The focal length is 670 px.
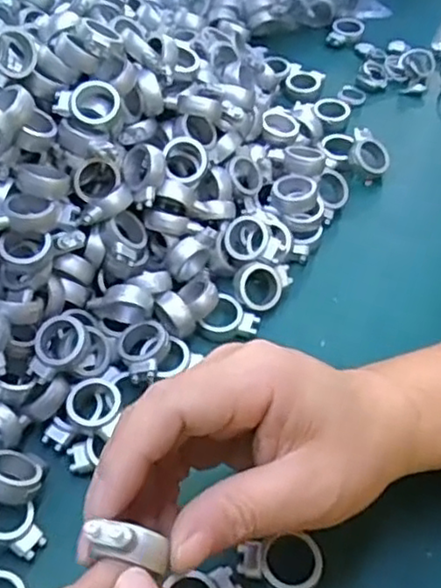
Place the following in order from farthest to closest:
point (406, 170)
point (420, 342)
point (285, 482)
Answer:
point (406, 170) > point (420, 342) > point (285, 482)

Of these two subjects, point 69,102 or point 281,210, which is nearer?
point 69,102

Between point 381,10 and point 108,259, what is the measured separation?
1.176ft

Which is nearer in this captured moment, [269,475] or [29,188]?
[269,475]

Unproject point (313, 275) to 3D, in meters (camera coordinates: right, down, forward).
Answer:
(0.053, -0.011, 0.387)

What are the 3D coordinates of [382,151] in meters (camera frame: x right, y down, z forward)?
(0.105, -0.093, 0.436)

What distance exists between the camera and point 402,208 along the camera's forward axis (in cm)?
42.7

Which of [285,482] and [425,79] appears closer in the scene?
[285,482]

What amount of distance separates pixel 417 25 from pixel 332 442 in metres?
0.43

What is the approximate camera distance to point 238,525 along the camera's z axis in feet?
0.73

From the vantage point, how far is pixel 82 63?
34.2 cm

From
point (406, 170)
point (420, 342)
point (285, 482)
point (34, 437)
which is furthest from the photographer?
point (406, 170)

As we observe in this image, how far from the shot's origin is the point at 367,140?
1.420 feet

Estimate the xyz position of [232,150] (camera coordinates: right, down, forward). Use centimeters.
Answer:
(0.7, -8.5, 39.2)

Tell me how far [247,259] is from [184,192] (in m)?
0.05

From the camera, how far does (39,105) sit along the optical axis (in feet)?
1.14

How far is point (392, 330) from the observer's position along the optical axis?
368 mm

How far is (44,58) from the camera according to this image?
13.56 inches

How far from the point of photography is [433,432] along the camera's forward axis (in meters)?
0.27

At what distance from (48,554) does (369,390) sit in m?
0.15

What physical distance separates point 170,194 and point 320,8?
0.877ft

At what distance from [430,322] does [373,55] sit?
0.25m

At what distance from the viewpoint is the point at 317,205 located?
0.40m
